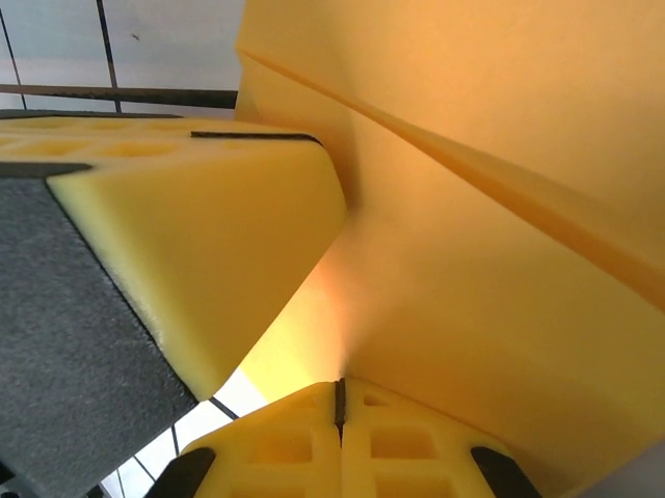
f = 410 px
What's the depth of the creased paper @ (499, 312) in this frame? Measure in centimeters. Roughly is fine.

6cm

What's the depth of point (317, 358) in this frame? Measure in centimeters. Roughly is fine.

10cm

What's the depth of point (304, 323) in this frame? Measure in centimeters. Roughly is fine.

10cm

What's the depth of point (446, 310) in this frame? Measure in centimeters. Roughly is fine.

7cm

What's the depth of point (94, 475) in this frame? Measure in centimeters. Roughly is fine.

6cm

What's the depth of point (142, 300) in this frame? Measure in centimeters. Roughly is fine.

5cm

